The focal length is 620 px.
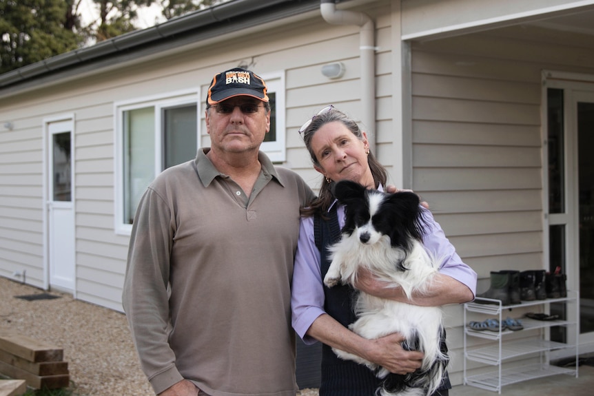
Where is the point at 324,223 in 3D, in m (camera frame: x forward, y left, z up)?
(2.28, -0.10, -0.09)

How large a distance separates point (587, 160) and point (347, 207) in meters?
4.46

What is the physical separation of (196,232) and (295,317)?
460 mm

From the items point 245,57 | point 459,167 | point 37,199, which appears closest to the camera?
point 459,167

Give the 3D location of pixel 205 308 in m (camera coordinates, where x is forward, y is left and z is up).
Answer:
(2.18, 0.32, -0.39)

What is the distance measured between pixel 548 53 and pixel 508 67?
481 millimetres

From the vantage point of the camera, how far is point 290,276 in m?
2.28

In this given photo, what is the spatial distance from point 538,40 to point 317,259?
379 centimetres

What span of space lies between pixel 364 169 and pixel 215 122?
0.58 meters

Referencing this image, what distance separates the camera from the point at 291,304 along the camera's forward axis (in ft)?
7.37

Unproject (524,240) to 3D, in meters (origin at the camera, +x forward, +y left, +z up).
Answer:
(5.25, -1.93, -0.36)

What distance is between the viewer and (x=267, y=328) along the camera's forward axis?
86.7 inches

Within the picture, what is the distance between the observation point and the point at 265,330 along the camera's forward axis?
220 cm

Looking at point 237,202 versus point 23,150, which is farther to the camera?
point 23,150

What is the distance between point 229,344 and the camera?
2170 millimetres

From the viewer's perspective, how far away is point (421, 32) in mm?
4312

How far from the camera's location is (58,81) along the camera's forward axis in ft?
28.2

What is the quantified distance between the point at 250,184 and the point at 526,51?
3679mm

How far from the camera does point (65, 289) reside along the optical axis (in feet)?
30.2

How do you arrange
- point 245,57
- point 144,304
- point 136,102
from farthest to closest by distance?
point 136,102 → point 245,57 → point 144,304

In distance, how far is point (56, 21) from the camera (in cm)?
2092

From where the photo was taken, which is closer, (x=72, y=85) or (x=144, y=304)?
(x=144, y=304)

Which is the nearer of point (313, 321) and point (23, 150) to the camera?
point (313, 321)
